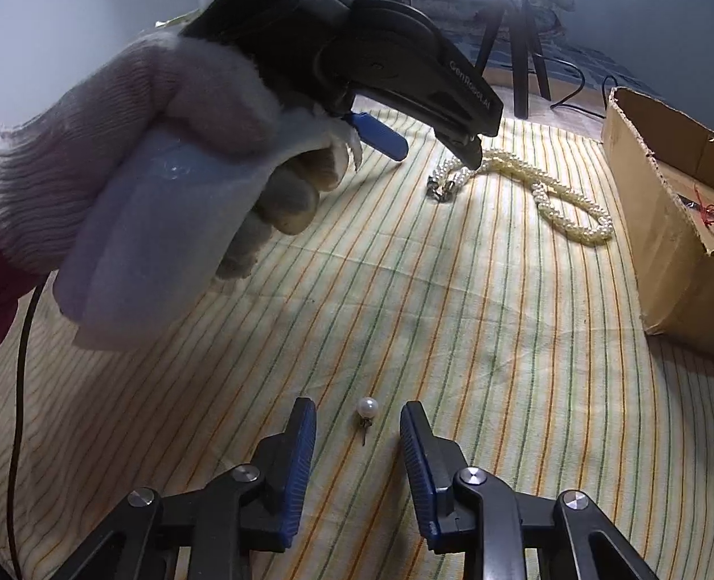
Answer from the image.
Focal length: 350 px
- Let me check the distance from the point at [261, 125] to the single pearl earring at [368, 411]. (Unit: centimetres)
- 10.9 cm
- Find the distance between the point at [492, 280] and the point at [203, 275]. (Unit: centimetres)
- Approximately 13.4 cm.
- Find the depth of the point at [261, 125]. (Unit: centimetres)
- That's 9.7 cm.
- So how far away from us is the single pearl earring at [368, 411] in this picture (centimetres)?
- The single pearl earring at [368, 411] sits about 13.1 cm away.
- Camera-to-point at [207, 237] range (centimetres)?
- 10.0 cm or so.
- Find the distance between the point at [189, 530] and the camera. (Unit: centimetres)
- The depth is 5.7 cm.
- How far is the point at [378, 84] from the point at [228, 378] (centimetres)?
- Approximately 14.2 cm.
